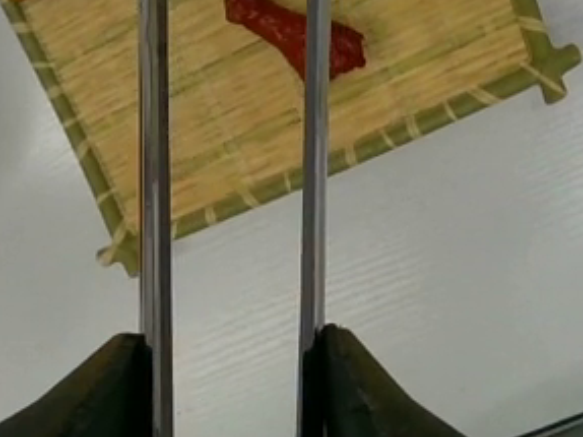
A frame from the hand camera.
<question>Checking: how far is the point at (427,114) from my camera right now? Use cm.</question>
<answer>about 34.0 cm</answer>
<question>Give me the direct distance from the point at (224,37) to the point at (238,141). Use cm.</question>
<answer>about 4.6 cm</answer>
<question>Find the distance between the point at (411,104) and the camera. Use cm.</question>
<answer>about 34.3 cm</answer>
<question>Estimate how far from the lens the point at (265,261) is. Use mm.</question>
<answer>about 384 mm</answer>
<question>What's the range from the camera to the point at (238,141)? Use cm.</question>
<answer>about 36.3 cm</answer>
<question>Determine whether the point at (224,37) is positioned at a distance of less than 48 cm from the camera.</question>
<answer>yes</answer>
